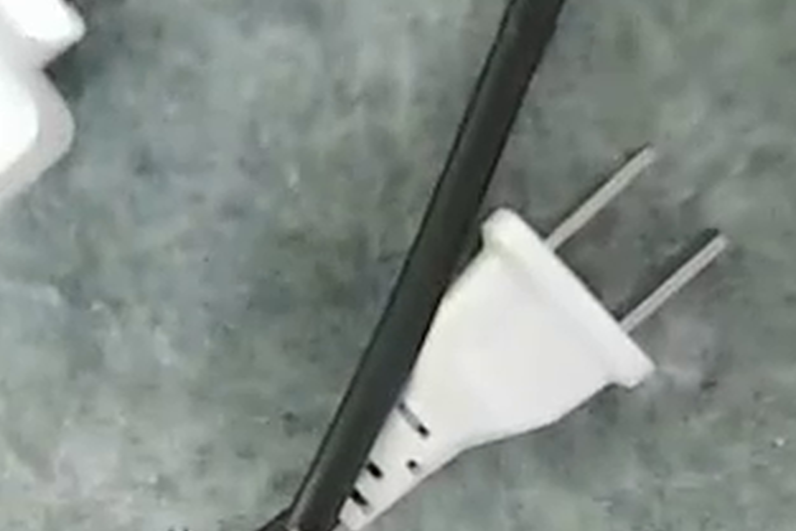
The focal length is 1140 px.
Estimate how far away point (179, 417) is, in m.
0.141
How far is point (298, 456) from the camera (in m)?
0.142
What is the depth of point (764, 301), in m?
0.135
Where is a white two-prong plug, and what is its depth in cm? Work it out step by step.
Location: (512, 349)
Opposite edges: (471, 264), (554, 421)
Apparent size = √((554 - 471)² + (421 - 264)²) = 178 px
True size ≈ 2.0 cm
Depth = focal length · true size / apparent size = 1140 · 2.0 / 178 = 12.8 cm
